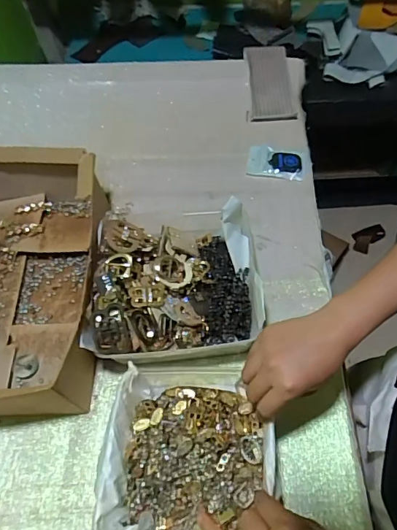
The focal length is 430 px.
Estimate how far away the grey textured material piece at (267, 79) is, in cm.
79.0
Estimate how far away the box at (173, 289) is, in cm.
54.9
